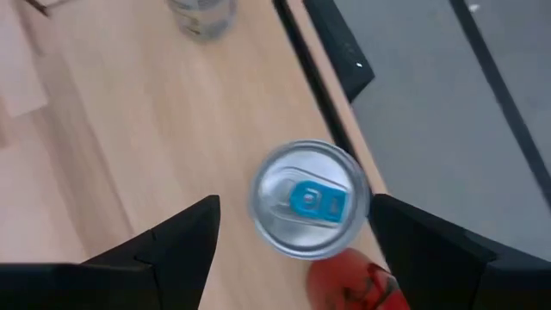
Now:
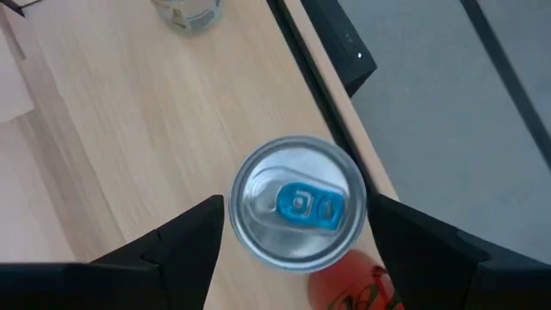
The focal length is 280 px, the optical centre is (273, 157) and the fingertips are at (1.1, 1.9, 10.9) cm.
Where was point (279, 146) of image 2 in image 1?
[292, 147]
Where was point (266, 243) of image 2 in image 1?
[279, 233]
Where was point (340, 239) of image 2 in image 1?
[343, 231]
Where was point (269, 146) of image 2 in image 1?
[281, 149]
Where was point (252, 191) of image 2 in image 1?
[268, 187]
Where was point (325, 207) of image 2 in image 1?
[331, 203]
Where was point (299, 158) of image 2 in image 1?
[309, 159]
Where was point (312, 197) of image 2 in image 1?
[320, 194]
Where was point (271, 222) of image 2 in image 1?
[284, 215]
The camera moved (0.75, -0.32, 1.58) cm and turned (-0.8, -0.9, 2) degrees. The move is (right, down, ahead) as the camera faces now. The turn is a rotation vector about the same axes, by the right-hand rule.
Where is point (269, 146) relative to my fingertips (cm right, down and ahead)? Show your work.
In image 1: (281, 149)
Lens distortion: small
With the camera's turn undone = (281, 149) rotated by (0.8, 0.9, -2) degrees = (285, 145)
Disparity in x = 285 - 269 = 16 px
Pixels from centre = 285 - 273 = 12 px
Depth = (focal length * move right - pixels from centre * move ahead) / disparity = (280 * 0.75 - 12 * 1.58) / 16 = (210 - 18.96) / 16 = 191.04 / 16 = 11.9 cm
Right of the camera = (x - centre x) * depth / focal length = (269 - 273) * 11.9 / 280 = -0.2 cm
Down from the camera = (y - centre y) * depth / focal length = (146 - 157) * 11.9 / 280 = -0.5 cm
Offset = (right, down, depth) - fingertips = (-0.2, -0.5, 11.9) - (1.1, 1.9, 10.9) = (-1.3, -2.4, 1.0) cm
Is that point where the fingertips would close? no
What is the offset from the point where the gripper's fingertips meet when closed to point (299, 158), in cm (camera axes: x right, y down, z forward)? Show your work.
In image 1: (309, 159)
Lens distortion: small
With the camera's turn undone = (309, 159) rotated by (0.8, 0.9, -2) degrees = (313, 154)
Disparity in x = 313 - 299 = 14 px
Pixels from centre = 313 - 273 = 40 px
Depth = (focal length * move right - pixels from centre * move ahead) / disparity = (280 * 0.75 - 40 * 1.58) / 14 = (210 - 63.2) / 14 = 146.8 / 14 = 10.5 cm
Right of the camera = (x - centre x) * depth / focal length = (299 - 273) * 10.5 / 280 = 1.0 cm
Down from the camera = (y - centre y) * depth / focal length = (158 - 157) * 10.5 / 280 = 0.0 cm
Offset = (right, down, depth) - fingertips = (1.0, 0.0, 10.5) - (1.1, 1.9, 10.9) = (-0.1, -1.9, -0.4) cm
Is that point where the fingertips would close? no
